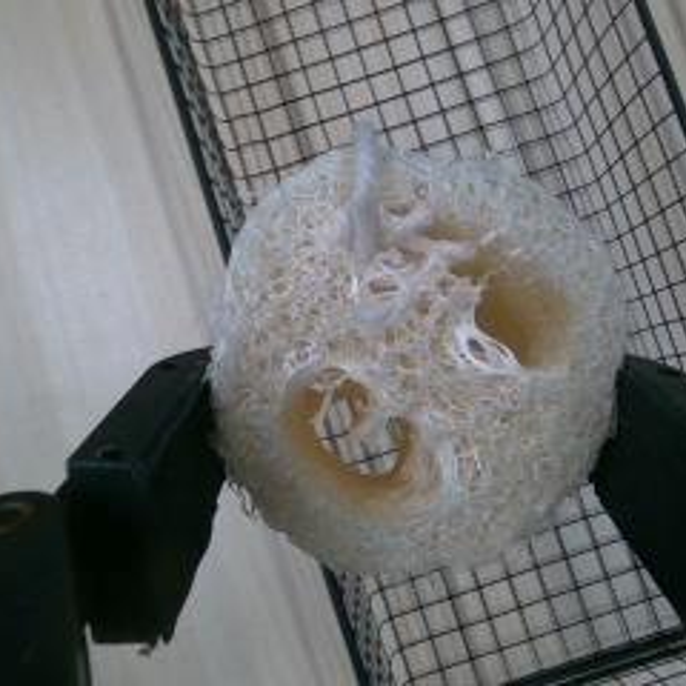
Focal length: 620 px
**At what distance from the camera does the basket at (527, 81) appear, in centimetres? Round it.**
Approximately 27 centimetres

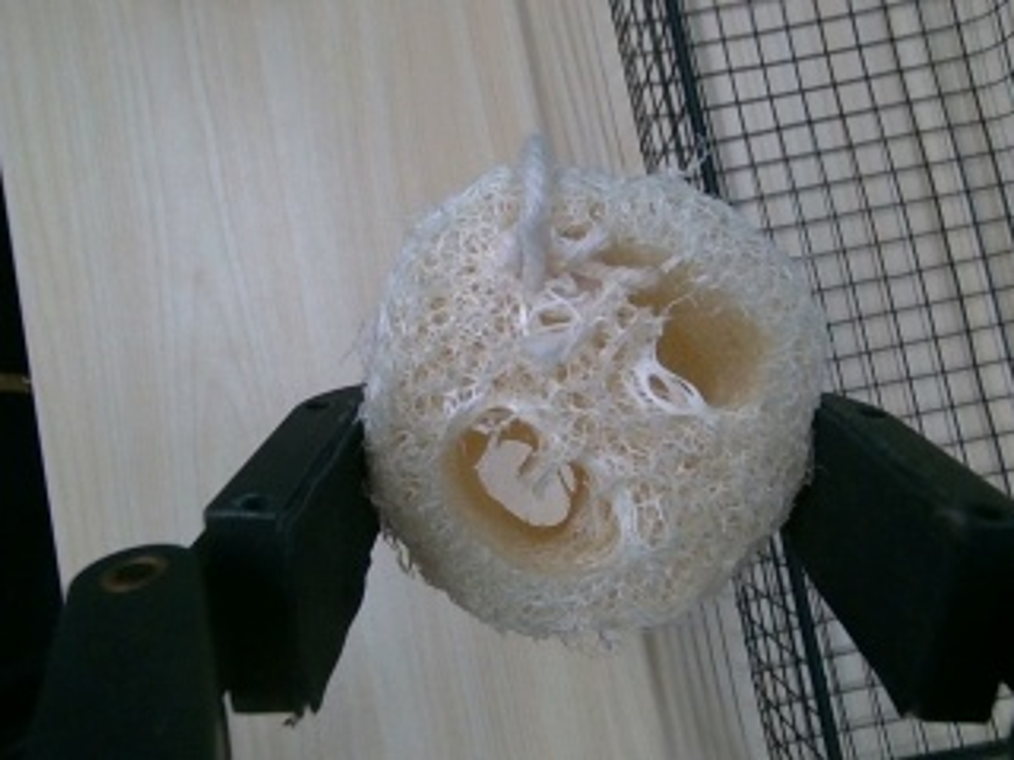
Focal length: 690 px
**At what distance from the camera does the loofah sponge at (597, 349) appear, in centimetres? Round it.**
Approximately 8 centimetres

